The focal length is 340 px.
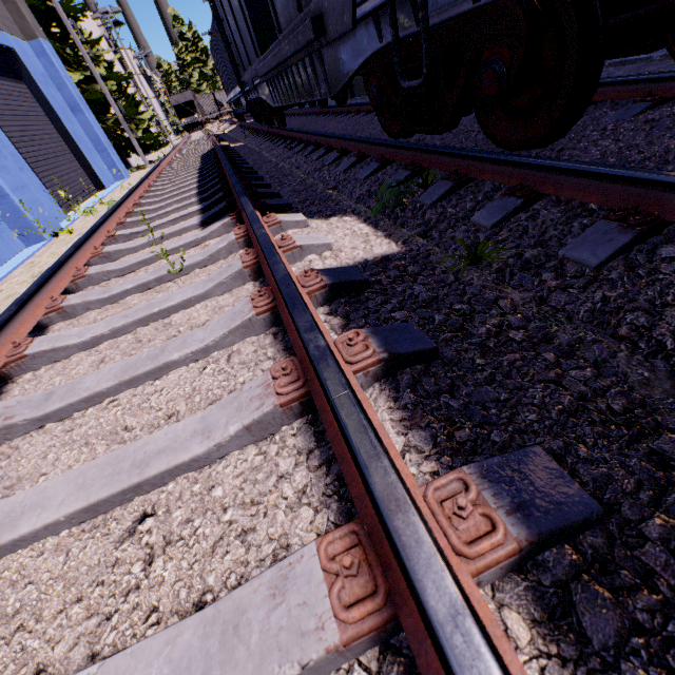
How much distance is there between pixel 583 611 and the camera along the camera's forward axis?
29.4 inches

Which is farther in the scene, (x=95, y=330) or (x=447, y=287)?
(x=95, y=330)

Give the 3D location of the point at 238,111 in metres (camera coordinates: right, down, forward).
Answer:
(-5.37, -12.33, 18.39)

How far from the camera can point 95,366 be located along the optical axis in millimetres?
2287

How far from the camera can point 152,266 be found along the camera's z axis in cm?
370

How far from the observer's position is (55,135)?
1220 centimetres

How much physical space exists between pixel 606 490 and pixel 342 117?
11167 mm

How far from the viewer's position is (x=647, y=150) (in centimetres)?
247

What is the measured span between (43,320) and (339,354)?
307 cm

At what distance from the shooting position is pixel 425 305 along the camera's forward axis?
1887mm

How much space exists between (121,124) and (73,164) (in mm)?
7237

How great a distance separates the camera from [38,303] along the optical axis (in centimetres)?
303

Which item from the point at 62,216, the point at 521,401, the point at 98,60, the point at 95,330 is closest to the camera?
the point at 521,401

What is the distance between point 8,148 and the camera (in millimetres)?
8477

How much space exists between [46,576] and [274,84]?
920 centimetres

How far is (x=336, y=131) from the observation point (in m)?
7.76

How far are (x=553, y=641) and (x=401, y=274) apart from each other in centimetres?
184

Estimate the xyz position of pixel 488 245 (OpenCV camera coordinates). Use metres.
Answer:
(0.95, -0.58, 2.12)

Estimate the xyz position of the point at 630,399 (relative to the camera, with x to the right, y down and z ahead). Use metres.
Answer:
(1.03, 0.22, 1.19)

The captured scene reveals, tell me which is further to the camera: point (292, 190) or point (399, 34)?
point (292, 190)

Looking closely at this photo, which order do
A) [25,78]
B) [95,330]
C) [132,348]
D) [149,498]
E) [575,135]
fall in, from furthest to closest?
1. [25,78]
2. [575,135]
3. [95,330]
4. [132,348]
5. [149,498]

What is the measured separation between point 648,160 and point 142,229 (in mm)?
5629

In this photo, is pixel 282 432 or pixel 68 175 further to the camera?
pixel 68 175
